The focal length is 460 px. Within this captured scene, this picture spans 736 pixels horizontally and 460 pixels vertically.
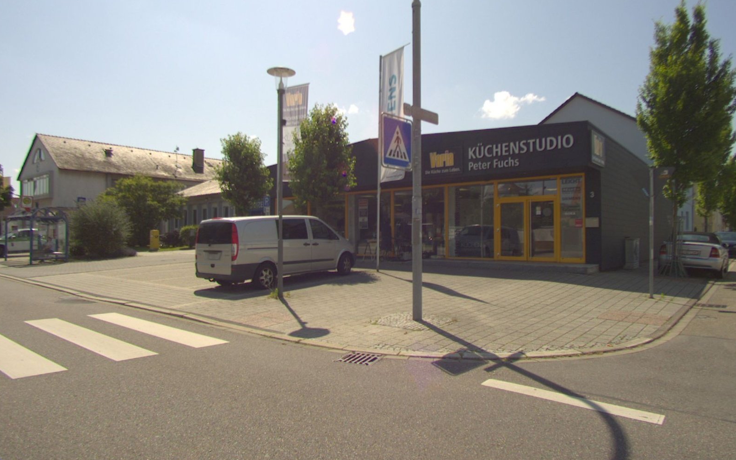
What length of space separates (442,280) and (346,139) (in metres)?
5.57

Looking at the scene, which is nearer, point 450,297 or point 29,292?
point 450,297

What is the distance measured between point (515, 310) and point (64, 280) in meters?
14.3

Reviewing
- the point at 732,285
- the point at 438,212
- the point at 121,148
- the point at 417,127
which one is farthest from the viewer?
the point at 121,148

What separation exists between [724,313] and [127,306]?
1199cm

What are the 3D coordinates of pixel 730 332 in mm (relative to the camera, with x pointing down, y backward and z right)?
(1504, -7184, 5450)

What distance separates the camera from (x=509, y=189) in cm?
2060

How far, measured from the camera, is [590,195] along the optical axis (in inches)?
577

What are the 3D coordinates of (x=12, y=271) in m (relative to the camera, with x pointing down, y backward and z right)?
(1.65, -18.13, -14.39)

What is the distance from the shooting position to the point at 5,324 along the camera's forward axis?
7.55 meters

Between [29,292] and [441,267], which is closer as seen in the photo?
[29,292]

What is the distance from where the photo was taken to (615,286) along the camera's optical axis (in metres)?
12.3

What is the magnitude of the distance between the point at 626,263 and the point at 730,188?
11.4 metres

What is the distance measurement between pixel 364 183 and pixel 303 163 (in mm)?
3730

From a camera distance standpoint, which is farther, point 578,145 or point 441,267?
point 441,267

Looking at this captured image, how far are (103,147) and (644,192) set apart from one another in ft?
179

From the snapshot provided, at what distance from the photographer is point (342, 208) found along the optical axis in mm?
24268

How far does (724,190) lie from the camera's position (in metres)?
23.1

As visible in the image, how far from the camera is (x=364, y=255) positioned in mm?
18725

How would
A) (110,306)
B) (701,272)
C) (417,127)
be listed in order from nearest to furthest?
(417,127) → (110,306) → (701,272)

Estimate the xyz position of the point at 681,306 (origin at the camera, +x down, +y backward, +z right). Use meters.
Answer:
(1.53, -9.84, 6.49)

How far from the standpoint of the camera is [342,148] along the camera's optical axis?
15.6 m

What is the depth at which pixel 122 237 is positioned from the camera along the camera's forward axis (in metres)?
25.1
